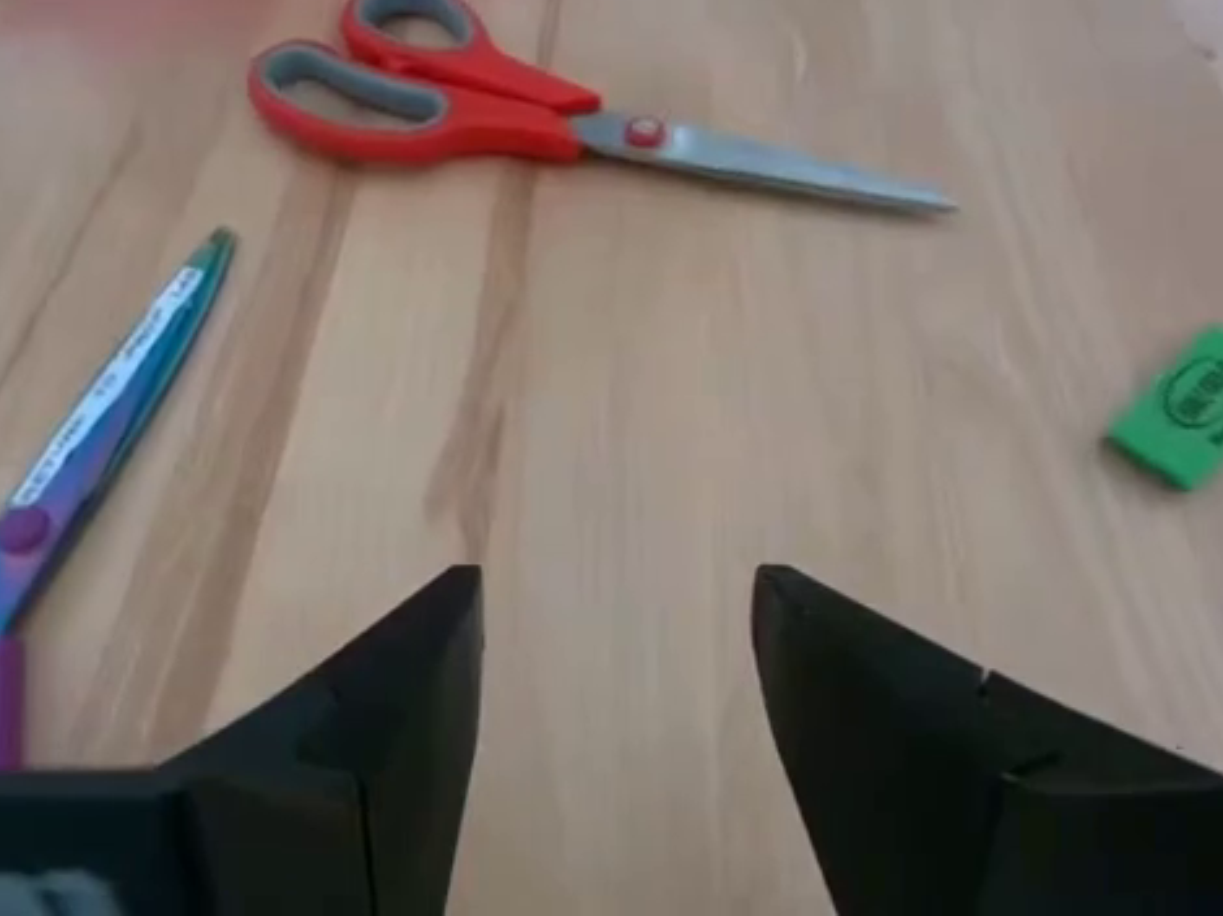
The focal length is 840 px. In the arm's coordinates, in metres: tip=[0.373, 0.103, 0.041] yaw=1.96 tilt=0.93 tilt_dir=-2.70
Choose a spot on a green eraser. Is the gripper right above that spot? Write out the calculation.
Green eraser: pixel (1200, 402)
Going straight down, the gripper lands at: (609, 706)
Gap right in the image ≈ 0.125 m
Gap up in the image ≈ 0.059 m
Image right, in the arm's axes = (cos(yaw), sin(yaw)) = (cos(1.96), sin(1.96)) = (-0.379, 0.925)
Image up, in the arm's axes = (-sin(yaw), cos(yaw)) = (-0.925, -0.379)
Move = gap right × image right + gap up × image up = 0.125 × (-0.379, 0.925) + 0.059 × (-0.925, -0.379) = (-0.102, 0.093) m
Target = tip + move = (0.373, 0.103) + (-0.102, 0.093) = (0.271, 0.196) m
Length of the move = √((-0.102)² + 0.093²) = 0.138 m
Lined up (within 0.02 m)? 0.138 ≥ 0.02, so no
